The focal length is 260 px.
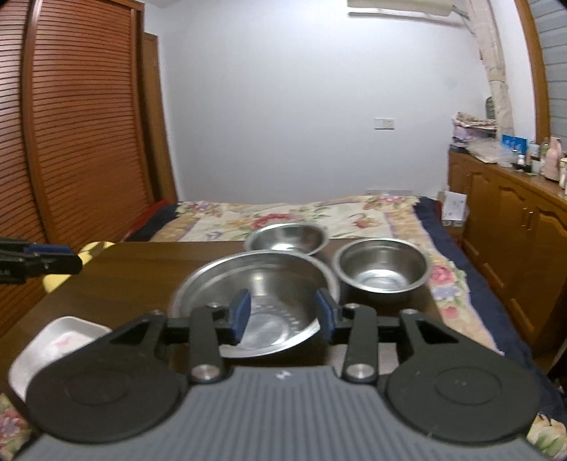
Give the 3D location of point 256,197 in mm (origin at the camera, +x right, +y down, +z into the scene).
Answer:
(-244, -304, 2383)

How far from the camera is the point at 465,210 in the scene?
63.65 inches

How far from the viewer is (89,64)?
78.6cm

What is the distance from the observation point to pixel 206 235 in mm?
1236

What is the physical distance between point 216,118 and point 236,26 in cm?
90.1

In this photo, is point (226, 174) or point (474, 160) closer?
point (474, 160)

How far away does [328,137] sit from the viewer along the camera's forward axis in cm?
206.2

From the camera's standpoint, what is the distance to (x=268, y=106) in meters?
2.05

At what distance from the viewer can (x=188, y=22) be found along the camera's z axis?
181.1 centimetres

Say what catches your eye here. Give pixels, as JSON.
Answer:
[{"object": "large steel bowl", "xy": [255, 302]}, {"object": "white floral plate", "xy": [59, 341]}]

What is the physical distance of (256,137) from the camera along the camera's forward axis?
7.119 feet

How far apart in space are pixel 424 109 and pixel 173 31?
242.3 centimetres

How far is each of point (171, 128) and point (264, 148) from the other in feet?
3.21

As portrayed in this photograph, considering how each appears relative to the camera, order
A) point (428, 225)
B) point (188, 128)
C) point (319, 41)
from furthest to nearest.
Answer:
1. point (188, 128)
2. point (319, 41)
3. point (428, 225)

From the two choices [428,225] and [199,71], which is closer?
[428,225]

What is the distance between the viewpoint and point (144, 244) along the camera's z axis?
554 mm

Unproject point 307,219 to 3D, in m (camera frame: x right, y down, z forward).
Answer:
(0.121, -0.056, 1.331)

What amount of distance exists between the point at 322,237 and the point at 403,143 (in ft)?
6.35
